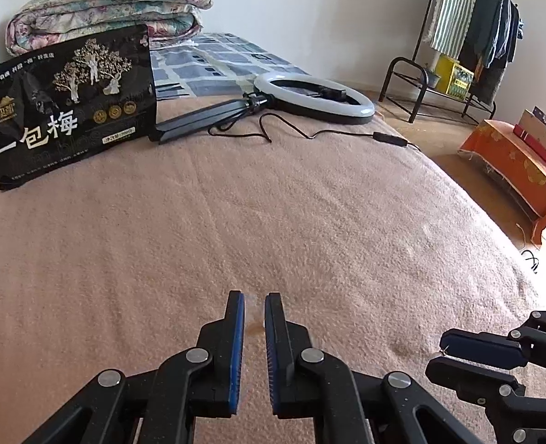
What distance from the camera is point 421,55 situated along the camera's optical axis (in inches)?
62.47

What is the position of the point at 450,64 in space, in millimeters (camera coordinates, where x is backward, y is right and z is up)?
(-1529, 1319, 1149)

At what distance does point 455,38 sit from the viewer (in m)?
1.382

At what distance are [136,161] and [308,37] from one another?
1.669 m

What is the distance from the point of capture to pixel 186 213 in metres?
0.254

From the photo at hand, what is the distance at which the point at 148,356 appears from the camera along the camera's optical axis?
15.5 cm

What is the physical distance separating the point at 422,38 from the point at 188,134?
6.039 ft

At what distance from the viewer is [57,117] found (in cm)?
23.9

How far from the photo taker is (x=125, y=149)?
1.026 ft

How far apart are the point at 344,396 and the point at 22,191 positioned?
0.361 metres

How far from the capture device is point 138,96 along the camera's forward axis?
0.299 meters

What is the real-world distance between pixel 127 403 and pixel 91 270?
16.8cm

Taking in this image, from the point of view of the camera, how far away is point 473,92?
6.122 ft

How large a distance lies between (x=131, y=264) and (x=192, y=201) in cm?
8.9

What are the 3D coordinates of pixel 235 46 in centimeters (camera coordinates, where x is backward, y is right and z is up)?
(-97.9, -13.8, 71.1)

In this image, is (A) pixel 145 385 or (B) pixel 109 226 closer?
(A) pixel 145 385

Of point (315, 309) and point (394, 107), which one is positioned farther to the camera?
point (394, 107)

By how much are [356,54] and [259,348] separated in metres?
2.093

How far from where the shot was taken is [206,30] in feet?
4.052

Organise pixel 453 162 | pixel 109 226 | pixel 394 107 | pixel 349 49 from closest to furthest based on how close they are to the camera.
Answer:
1. pixel 109 226
2. pixel 453 162
3. pixel 349 49
4. pixel 394 107

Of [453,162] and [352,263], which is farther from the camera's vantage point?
[453,162]

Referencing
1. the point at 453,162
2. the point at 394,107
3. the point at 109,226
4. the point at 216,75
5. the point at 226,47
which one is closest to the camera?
the point at 109,226

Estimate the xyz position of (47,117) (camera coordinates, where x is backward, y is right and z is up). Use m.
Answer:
(-0.229, -0.253, 0.123)
